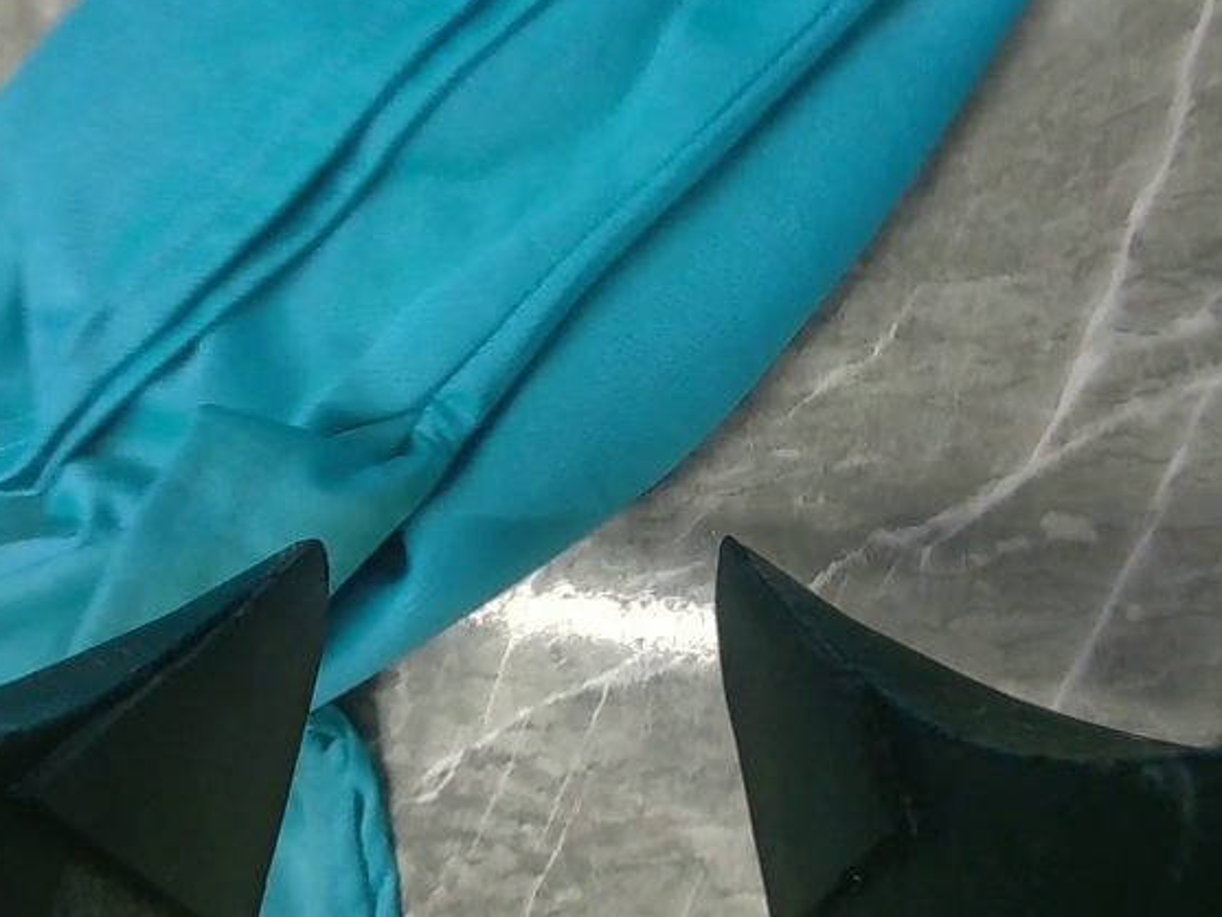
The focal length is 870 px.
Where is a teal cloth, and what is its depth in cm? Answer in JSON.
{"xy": [378, 246], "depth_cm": 17.3}
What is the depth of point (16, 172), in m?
0.189
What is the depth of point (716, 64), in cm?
14.4
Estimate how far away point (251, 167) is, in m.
0.169
